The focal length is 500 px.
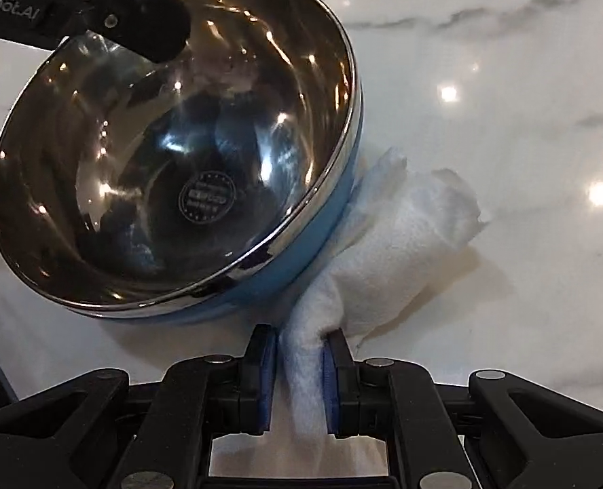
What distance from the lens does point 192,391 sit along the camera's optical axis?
8.3 cm

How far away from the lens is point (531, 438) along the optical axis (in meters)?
0.07

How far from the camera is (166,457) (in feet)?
0.21

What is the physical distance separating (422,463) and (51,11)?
14.1 cm

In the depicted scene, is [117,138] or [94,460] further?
[117,138]

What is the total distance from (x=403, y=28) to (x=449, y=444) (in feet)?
0.71

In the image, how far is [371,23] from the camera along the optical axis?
0.24 meters

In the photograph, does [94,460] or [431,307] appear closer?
[94,460]

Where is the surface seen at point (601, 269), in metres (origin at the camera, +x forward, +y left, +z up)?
(0.167, -0.112, -0.011)

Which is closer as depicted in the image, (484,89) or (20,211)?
(20,211)

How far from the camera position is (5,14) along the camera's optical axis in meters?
0.11

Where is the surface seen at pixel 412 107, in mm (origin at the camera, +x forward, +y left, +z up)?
(213, -49, 60)

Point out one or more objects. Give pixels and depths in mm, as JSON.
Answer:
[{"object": "counter", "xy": [573, 33], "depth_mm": 212}]

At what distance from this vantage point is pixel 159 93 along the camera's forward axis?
6.90 inches

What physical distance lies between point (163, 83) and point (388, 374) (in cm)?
13.2

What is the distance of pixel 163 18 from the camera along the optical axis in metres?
0.16

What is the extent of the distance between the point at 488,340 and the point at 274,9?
0.440ft

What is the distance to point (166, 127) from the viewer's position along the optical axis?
18.0cm
